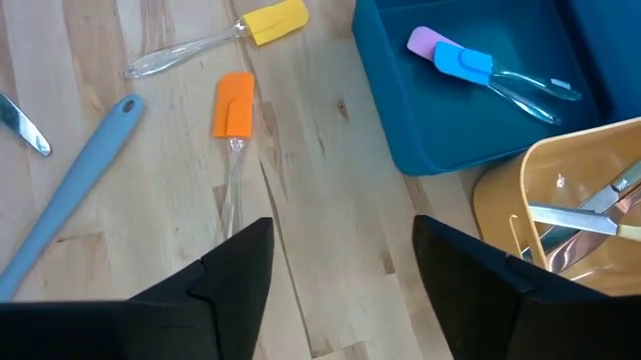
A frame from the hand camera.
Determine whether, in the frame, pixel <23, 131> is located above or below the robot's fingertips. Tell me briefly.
In the frame, pixel <23, 131> is above the robot's fingertips.

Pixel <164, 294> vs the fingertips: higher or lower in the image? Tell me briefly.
In the image, pixel <164, 294> appears lower than the fingertips.

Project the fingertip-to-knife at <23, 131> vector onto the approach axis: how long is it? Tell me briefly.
About 154 mm.

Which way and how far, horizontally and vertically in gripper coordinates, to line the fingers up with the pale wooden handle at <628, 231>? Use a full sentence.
The gripper should go 241 mm to the right and 78 mm down.

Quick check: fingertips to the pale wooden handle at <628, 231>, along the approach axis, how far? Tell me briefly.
135 mm from the fingertips.

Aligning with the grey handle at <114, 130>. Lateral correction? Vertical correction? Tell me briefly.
That's 173 mm to the left and 1 mm up.

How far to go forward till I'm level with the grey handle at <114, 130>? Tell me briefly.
About 157 mm, forward only.

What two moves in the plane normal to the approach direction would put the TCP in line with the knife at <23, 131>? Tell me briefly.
Go 244 mm to the left and 0 mm up.

